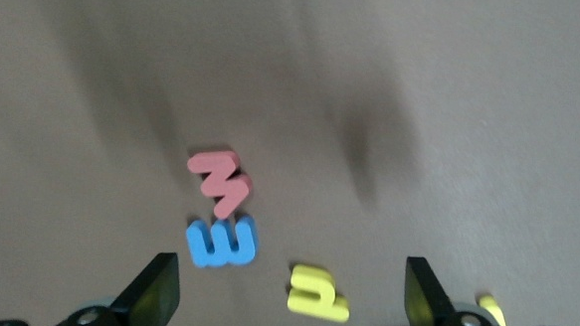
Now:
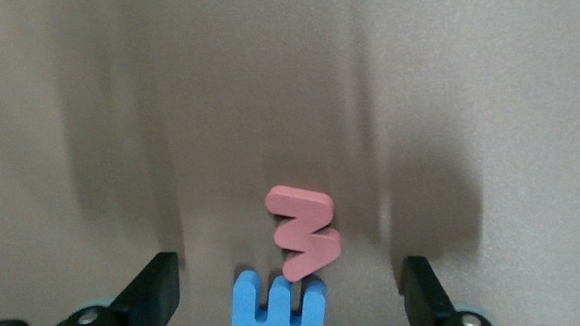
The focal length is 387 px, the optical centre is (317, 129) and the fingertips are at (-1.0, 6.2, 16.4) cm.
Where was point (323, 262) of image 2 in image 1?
[239, 200]
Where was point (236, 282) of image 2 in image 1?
[186, 228]
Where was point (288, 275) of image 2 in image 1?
[219, 215]
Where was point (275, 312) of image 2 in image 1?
[219, 244]
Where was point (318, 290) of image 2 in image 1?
[244, 221]
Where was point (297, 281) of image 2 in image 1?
[227, 218]
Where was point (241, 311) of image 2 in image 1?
[196, 250]
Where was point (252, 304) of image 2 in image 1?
[202, 243]
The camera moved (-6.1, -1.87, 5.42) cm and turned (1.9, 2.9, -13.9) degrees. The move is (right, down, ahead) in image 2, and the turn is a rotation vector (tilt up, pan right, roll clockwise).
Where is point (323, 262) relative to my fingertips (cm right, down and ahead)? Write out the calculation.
Same point in image 1: (239, 200)
Lens distortion: small
Without the rotation = (239, 200) rotated by (-1.9, -2.9, 13.9) degrees = (201, 191)
Parallax in x = 201 - 323 = -122 px
Pixels from centre = 201 - 317 = -116 px
Depth = (focal length × move right - pixels from centre × move ahead) / parallax = (387 × (-6.1) - (-116) × 5.42) / (-122) = (-2360.7 - (-628.72)) / (-122) = -1731.98 / (-122) = 14.2 cm
Right of the camera = (x - centre x) × depth / focal length = (323 - 317) × 14.2 / 387 = 0.2 cm
Down from the camera = (y - centre y) × depth / focal length = (262 - 129) × 14.2 / 387 = 4.9 cm
Offset = (right, down, depth) - fingertips = (0.2, 4.9, 14.2) - (-1.0, 6.2, 16.4) = (1.2, -1.3, -2.2) cm
Between the fingers? maybe
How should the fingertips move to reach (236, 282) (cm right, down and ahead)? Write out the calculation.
Same point in image 1: (186, 228)
Lens distortion: small
Without the rotation = (186, 228) rotated by (-1.9, -2.9, 13.9) degrees = (141, 206)
Parallax in x = 141 - 236 = -95 px
Pixels from centre = 141 - 317 = -176 px
Depth = (focal length × move right - pixels from centre × move ahead) / parallax = (387 × (-6.1) - (-176) × 5.42) / (-95) = (-2360.7 - (-953.92)) / (-95) = -1406.78 / (-95) = 14.8 cm
Right of the camera = (x - centre x) × depth / focal length = (236 - 317) × 14.8 / 387 = -3.1 cm
Down from the camera = (y - centre y) × depth / focal length = (282 - 129) × 14.8 / 387 = 5.9 cm
Offset = (right, down, depth) - fingertips = (-3.1, 5.9, 14.8) - (-1.0, 6.2, 16.4) = (-2.1, -0.3, -1.6) cm
Between the fingers? maybe
